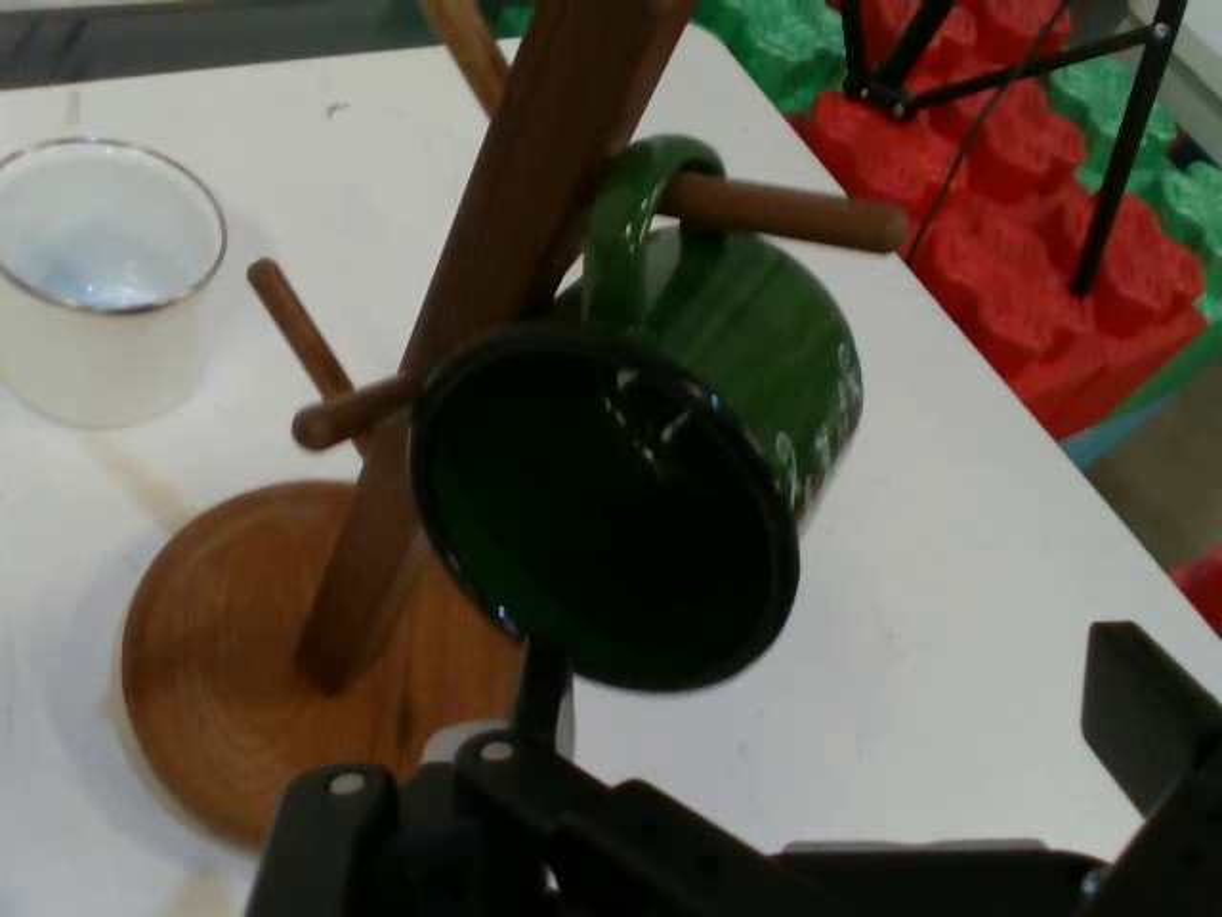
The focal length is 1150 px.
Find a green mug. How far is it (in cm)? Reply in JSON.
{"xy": [625, 453], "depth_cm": 30.9}
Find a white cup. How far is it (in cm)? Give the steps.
Position in the image: (111, 234)
Opposite edges: (113, 142), (113, 425)
Apparent size = 425 - 142 = 283 px
Physical size ~ 11.0 cm
Distance = focal length * physical size / apparent size = 1150 * 11.0 / 283 = 44.7 cm
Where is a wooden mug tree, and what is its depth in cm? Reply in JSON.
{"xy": [298, 639], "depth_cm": 42.4}
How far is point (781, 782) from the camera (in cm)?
48.5
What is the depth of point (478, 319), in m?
0.272
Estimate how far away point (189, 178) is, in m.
0.457
